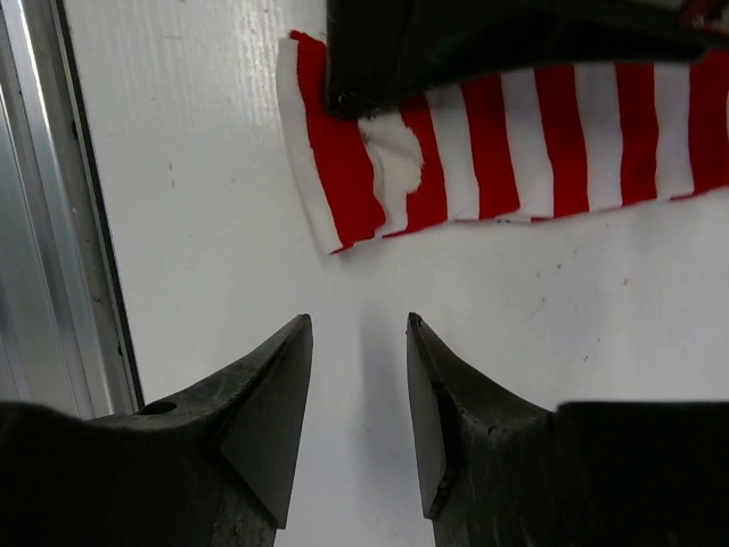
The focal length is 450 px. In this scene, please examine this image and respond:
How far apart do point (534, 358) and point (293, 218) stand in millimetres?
131

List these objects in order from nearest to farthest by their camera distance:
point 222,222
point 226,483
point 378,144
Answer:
point 226,483
point 378,144
point 222,222

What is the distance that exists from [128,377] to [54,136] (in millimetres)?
118

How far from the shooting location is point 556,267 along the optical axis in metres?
0.203

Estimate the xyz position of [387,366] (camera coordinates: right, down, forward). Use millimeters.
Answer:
(7, 46, 216)

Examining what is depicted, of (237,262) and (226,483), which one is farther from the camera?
(237,262)

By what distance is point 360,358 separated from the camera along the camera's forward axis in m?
0.215

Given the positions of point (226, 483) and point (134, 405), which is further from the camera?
point (134, 405)

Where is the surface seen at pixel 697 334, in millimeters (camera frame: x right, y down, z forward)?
(152, 30, 207)

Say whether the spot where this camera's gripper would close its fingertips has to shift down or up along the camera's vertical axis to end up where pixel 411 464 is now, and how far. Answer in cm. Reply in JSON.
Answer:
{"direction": "down", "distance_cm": 7.9}

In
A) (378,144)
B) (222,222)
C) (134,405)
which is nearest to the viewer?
(378,144)

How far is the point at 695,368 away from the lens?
0.211 m

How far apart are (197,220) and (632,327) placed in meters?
0.208

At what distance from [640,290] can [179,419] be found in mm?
205

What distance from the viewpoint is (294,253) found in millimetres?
206

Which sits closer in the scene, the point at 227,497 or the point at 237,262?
the point at 227,497

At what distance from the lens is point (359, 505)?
232 millimetres

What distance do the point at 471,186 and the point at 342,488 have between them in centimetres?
16.4

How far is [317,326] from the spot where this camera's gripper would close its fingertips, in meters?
0.067

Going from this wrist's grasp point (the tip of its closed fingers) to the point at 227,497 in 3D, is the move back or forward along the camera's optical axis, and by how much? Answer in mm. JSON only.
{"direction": "back", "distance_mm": 80}

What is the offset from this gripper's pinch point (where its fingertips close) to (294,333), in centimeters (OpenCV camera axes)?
(-1.7, -0.1, -2.4)

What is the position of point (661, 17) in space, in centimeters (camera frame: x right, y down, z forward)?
(6.5, -5.8, 10.1)

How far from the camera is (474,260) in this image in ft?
0.668

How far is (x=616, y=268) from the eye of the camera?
202 millimetres

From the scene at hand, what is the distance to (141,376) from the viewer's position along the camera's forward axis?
0.221 metres

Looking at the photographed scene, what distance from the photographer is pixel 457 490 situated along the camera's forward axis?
0.201 feet
